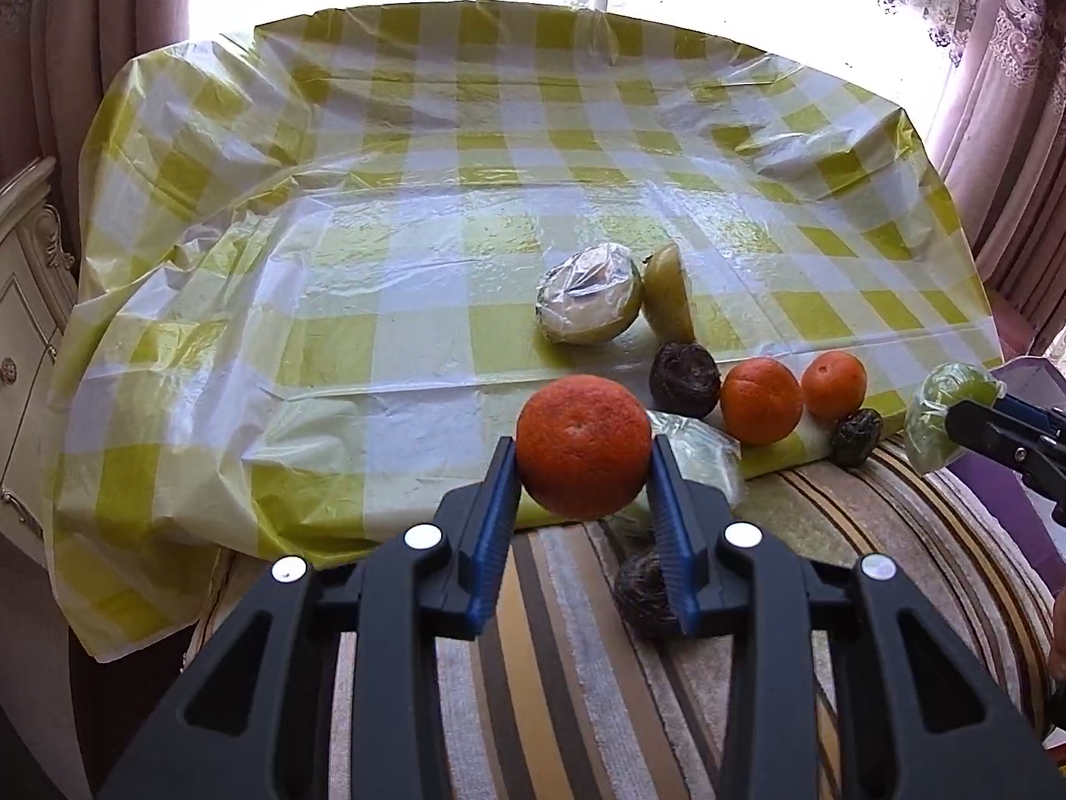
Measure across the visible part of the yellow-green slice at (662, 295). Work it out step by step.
Actual span ≈ 2.6 cm
Endpoints: (640, 299), (687, 291)
Span in pixels = √((687 − 640)² + (299 − 291)²) = 48 px
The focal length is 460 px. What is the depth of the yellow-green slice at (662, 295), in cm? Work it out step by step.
Depth = focal length × actual span ÷ span in pixels = 460 × 2.6 ÷ 48 = 24.9 cm
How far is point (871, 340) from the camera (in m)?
0.318
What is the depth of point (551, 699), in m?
0.112
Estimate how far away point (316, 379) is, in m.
0.217
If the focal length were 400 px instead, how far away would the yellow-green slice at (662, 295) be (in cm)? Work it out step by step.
Depth = focal length × actual span ÷ span in pixels = 400 × 2.6 ÷ 48 = 21.7 cm
